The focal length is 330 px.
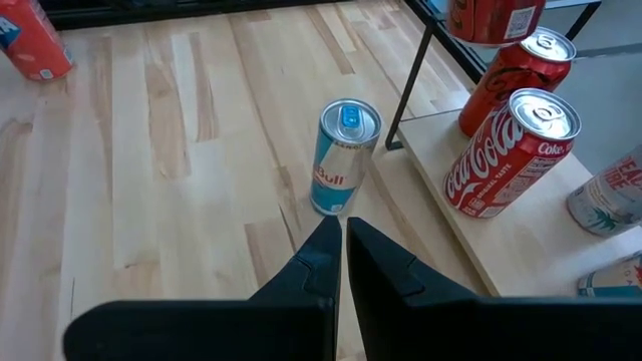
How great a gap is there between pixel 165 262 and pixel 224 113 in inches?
8.23

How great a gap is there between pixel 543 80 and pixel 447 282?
318 mm

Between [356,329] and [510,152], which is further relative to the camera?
[356,329]

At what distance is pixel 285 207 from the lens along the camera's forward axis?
1.221 feet

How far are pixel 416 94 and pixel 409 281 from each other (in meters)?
0.477

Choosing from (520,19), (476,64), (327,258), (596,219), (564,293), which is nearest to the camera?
(327,258)

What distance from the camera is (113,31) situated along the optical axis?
1.711ft

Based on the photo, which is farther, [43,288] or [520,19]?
[43,288]

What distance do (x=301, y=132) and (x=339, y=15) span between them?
301 mm

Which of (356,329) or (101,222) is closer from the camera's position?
(356,329)

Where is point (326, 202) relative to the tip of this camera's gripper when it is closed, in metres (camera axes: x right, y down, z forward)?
(-0.002, 0.007, 0.234)

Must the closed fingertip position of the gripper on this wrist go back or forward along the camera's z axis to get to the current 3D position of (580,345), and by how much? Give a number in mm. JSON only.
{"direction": "back", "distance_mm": 74}

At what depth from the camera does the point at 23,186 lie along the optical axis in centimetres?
35.8

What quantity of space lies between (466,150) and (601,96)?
225.5cm

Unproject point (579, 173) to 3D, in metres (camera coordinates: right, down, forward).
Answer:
(0.306, -0.004, 0.377)

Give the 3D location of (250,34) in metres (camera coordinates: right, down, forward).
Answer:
(-0.114, -0.241, 0.546)

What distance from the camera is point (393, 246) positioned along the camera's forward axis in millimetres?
81

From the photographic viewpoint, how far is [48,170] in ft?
1.216

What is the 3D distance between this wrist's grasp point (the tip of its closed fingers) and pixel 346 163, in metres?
0.176

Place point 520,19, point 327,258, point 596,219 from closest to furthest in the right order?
point 327,258, point 520,19, point 596,219

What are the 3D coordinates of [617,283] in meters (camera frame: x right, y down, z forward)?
(0.241, 0.085, 0.259)

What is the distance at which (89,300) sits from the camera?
0.300 m

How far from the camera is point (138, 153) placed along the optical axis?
0.395 metres

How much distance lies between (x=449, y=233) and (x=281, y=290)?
0.351 metres

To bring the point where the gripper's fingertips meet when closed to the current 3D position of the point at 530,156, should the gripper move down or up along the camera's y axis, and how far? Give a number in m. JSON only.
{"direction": "up", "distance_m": 0.034}

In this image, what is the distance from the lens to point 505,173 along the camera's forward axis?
26.5 centimetres

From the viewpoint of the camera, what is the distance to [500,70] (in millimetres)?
320
